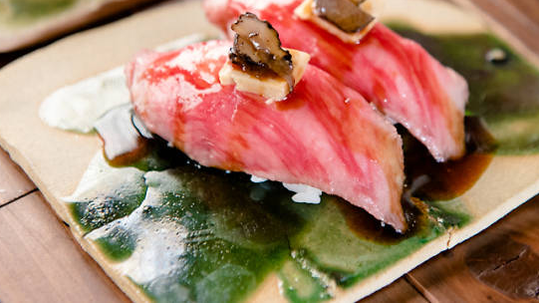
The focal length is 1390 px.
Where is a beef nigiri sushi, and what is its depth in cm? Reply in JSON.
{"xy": [271, 119], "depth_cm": 33.1}
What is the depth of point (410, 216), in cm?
33.4
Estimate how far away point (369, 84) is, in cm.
34.7
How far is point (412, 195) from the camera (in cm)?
33.9
